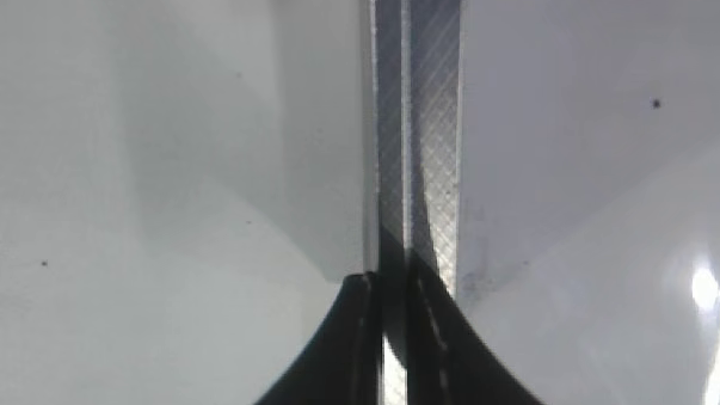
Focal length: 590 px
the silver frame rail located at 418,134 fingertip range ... 43 millimetres.
